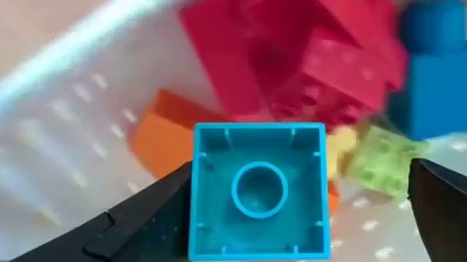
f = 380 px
Tell me the sideways offset of the teal brick relative to the end effector. I need it in mm. Format: JSON Positive means right.
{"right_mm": -16}
What is the depth value of the teal brick in mm? Format: JSON
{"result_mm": 99}
